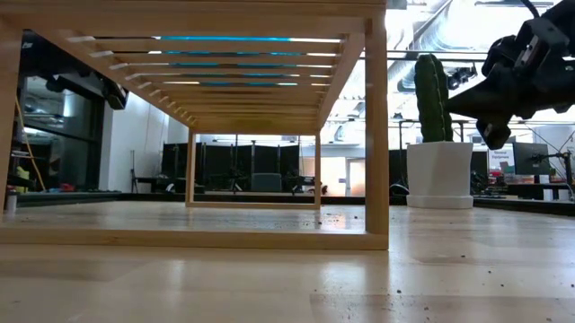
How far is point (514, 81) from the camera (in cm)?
35.8
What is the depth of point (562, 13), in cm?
37.6
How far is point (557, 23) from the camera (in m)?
0.384
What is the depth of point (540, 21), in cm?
32.2
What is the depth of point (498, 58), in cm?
41.5
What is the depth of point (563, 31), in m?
0.378
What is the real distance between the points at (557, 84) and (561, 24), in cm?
9.1
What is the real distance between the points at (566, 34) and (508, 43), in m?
0.062
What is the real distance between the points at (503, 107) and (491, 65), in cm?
9.7
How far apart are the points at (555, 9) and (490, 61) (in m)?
0.088
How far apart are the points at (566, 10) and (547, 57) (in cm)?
13.5
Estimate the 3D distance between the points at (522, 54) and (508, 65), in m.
0.054
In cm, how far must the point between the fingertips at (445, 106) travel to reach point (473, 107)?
3.4
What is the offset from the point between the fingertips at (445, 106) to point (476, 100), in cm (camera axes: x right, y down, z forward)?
2.9, -0.4, -2.2
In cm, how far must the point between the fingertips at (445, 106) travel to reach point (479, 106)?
4.0
